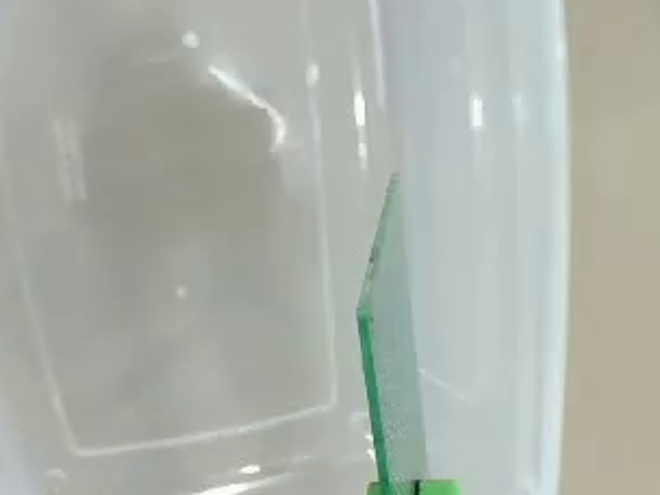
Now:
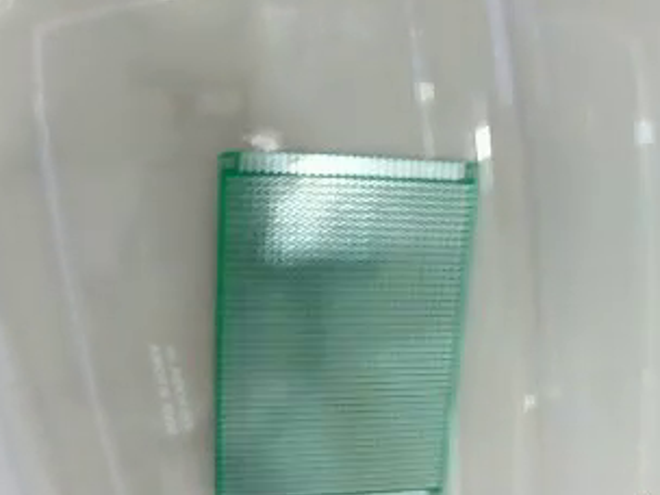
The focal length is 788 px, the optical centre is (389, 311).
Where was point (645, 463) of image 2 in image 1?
[485, 222]
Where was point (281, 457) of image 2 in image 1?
[164, 230]
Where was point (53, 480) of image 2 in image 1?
out of view
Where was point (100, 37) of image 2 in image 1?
out of view
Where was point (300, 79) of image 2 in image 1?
out of view
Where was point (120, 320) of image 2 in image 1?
[31, 97]
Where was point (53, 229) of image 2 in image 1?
out of view
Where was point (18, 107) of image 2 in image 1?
out of view
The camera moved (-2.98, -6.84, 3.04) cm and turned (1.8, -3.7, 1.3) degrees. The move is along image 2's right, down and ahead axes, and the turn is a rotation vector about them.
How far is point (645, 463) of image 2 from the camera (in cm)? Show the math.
Same point in image 1: (485, 222)
Lens distortion: too large to triangulate
Depth ≈ 22.6 cm
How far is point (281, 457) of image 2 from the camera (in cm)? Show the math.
Same point in image 1: (164, 230)
Lens distortion: too large to triangulate
Depth ≈ 25.9 cm
